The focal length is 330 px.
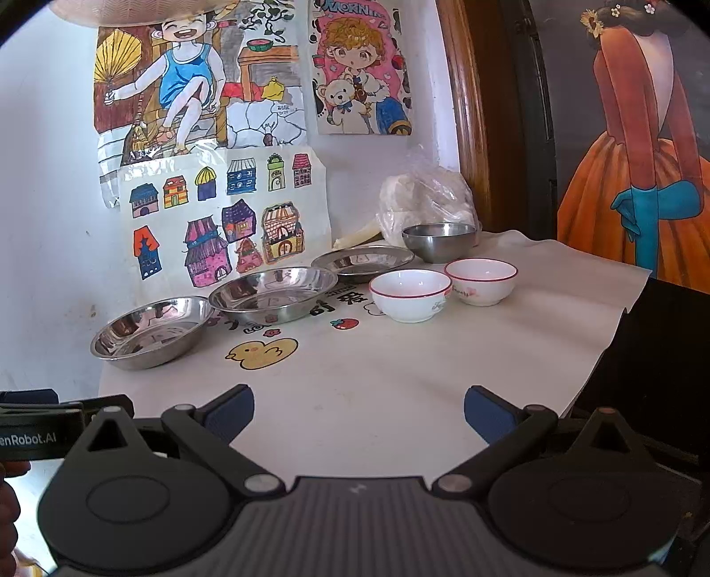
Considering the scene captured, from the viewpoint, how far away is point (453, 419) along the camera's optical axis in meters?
0.204

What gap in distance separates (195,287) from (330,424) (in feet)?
1.318

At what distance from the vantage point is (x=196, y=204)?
1.539ft

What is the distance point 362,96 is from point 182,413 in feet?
2.303

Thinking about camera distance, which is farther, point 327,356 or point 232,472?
point 327,356

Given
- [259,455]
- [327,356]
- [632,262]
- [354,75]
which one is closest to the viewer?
[259,455]

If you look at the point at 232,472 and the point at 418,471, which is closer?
the point at 232,472

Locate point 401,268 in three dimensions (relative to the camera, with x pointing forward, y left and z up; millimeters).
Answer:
(522, -69, 63)

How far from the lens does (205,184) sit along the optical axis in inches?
18.40

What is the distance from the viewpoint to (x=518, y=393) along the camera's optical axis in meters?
0.216

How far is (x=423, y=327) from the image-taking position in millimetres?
330

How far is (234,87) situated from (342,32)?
0.926 ft

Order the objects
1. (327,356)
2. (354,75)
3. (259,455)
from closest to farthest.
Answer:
(259,455)
(327,356)
(354,75)

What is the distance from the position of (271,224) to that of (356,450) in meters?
0.466

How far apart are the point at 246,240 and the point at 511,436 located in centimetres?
54.3

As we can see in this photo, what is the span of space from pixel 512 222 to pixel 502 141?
218mm

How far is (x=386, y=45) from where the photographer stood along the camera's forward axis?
1.899 ft

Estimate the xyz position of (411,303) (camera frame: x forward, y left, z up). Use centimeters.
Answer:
(31.6, -5.1, 0.4)

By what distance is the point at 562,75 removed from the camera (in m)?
0.569

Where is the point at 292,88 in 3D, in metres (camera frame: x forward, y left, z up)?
(0.500, 0.122, 0.405)

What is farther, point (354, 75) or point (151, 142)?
point (354, 75)

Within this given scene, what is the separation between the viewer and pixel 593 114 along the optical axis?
554 mm

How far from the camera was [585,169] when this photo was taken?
25.23 inches
